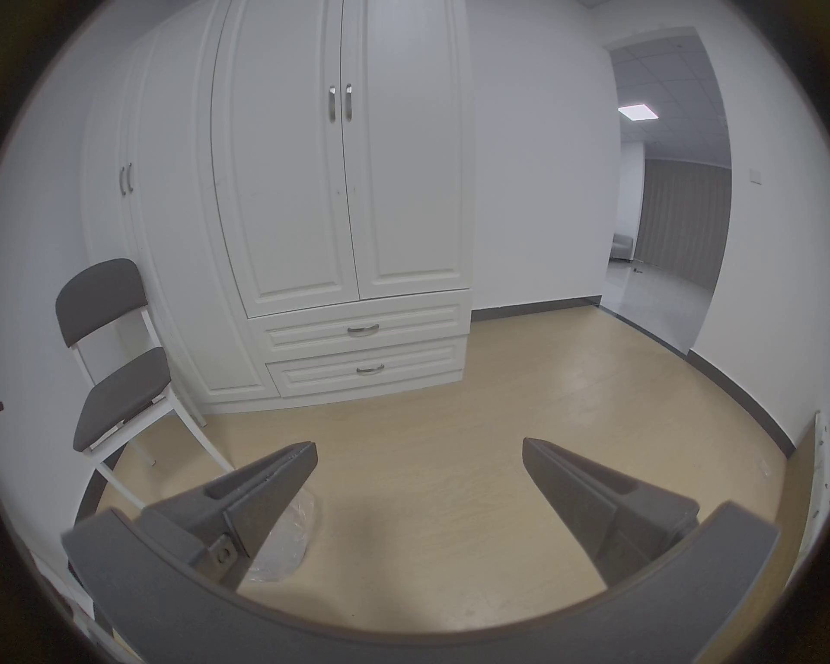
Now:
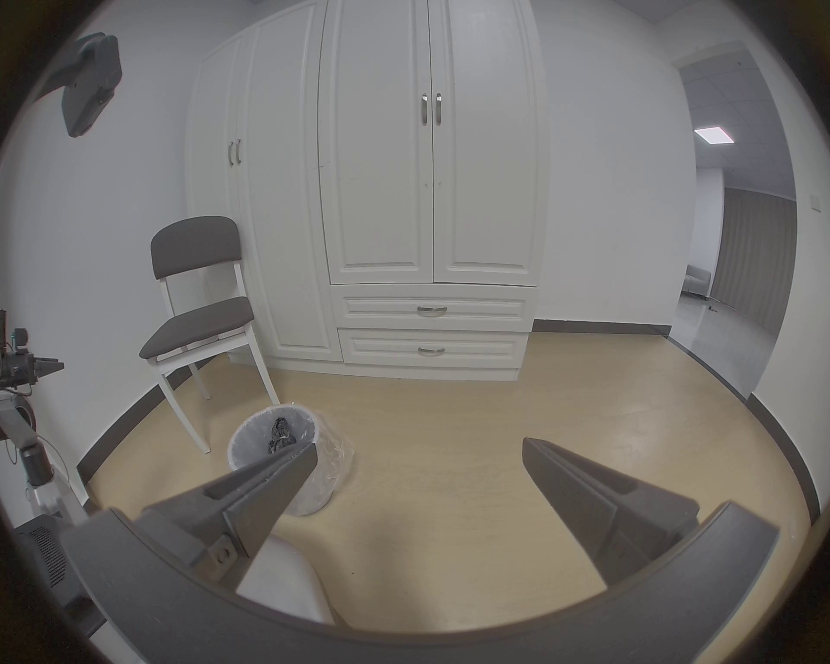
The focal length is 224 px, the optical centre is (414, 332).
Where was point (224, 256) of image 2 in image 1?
[131, 304]
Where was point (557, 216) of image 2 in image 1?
[482, 206]
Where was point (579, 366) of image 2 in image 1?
[519, 352]
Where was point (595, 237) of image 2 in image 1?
[521, 223]
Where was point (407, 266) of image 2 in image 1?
[328, 286]
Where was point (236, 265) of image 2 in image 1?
[144, 311]
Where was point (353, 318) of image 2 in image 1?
[281, 351]
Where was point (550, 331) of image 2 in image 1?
[485, 319]
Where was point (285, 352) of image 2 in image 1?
[218, 397]
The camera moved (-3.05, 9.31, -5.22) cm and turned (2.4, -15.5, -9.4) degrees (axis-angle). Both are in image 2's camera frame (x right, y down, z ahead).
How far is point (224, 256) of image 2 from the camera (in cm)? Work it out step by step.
In image 1: (131, 304)
Lens distortion: too large to triangulate
Depth ≈ 72.6 cm
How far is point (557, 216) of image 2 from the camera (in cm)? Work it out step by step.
In image 1: (482, 206)
Lens distortion: too large to triangulate
Depth ≈ 109.0 cm
